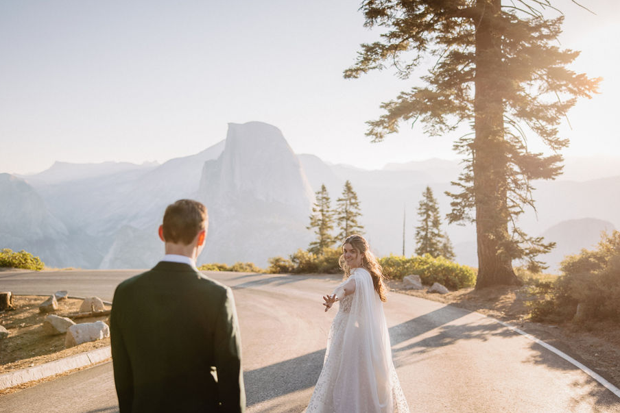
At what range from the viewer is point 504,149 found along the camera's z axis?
14109mm

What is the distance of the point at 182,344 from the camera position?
2140mm

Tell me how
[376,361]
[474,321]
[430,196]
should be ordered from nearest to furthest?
[376,361], [474,321], [430,196]

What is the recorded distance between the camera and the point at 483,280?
1580cm

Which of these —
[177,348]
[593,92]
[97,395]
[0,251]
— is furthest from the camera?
[0,251]

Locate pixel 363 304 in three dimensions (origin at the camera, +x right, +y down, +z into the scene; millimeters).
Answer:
(588, 1069, 4381)

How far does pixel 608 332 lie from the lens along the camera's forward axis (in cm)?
870

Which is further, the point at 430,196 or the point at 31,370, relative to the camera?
the point at 430,196

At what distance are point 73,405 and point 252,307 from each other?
329 inches

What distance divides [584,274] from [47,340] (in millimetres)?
13916

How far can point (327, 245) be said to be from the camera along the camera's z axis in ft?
142

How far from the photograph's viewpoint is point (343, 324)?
442 centimetres

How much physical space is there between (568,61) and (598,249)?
23.6 feet

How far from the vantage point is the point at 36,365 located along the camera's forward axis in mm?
7235

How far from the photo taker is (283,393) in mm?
5824

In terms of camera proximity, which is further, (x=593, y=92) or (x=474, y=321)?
(x=593, y=92)

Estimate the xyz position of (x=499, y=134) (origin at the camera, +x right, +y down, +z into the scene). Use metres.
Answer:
(6.65, -2.51, 14.10)

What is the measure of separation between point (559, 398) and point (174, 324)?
18.4 ft

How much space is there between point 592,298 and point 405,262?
13.8 metres

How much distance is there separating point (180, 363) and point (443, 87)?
15697 millimetres

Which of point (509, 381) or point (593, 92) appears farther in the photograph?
point (593, 92)

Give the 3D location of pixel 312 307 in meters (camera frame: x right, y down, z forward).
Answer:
(0.09, 3.37, 13.41)

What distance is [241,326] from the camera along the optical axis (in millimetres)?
11274
